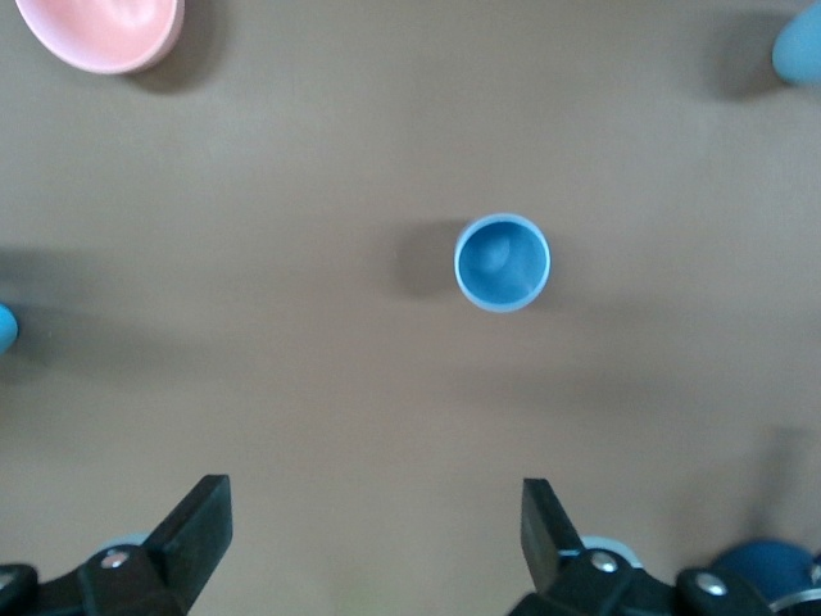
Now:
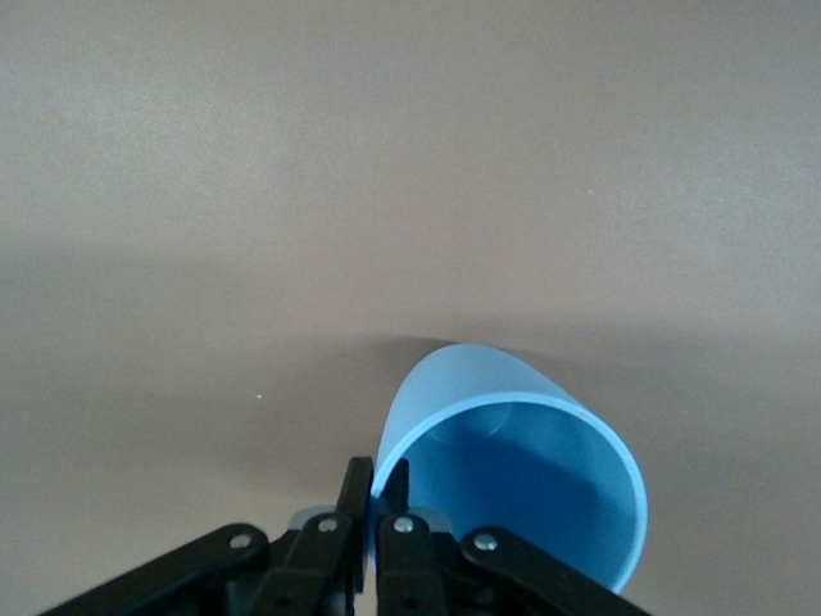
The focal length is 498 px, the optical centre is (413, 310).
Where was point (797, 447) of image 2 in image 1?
[652, 263]
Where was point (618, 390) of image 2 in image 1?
[566, 240]
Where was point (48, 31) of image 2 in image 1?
[294, 84]
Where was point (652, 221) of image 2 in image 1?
[577, 157]
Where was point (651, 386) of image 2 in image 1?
[581, 237]
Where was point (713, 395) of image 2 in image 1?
[611, 240]
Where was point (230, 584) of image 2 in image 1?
on the gripper
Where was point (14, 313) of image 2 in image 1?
[277, 220]
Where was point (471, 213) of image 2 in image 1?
[493, 158]
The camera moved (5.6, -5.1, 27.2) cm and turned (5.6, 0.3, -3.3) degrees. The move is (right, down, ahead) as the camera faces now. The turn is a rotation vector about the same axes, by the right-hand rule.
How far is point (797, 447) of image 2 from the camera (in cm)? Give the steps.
In image 1: (652, 263)
Lens distortion: small
With the camera's turn undone = (652, 263) rotated by (-5.6, -0.3, 3.3) degrees = (649, 326)
Shift in x = 649 - 797 = -148 px
Pixels from centre = 649 - 413 = 236 px
Depth = (focal length * move right - pixels from centre * move ahead) / shift = (498 * 5.6 - 236 * 27.2) / (-148) = (2788.8 - 6419.2) / (-148) = -3630.4 / (-148) = 24.5 cm
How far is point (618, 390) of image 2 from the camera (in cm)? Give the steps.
In image 1: (566, 240)
Lens distortion: small
With the camera's turn undone = (566, 240) rotated by (-5.6, -0.3, 3.3) degrees = (564, 298)
Shift in y = 298 - 390 = -92 px
Pixels from centre = 298 - 310 = -12 px
Depth = (focal length * move down - pixels from centre * move ahead) / shift = (498 * (-5.1) - (-12) * 27.2) / (-92) = (-2539.8 - (-326.4)) / (-92) = -2213.4 / (-92) = 24.1 cm
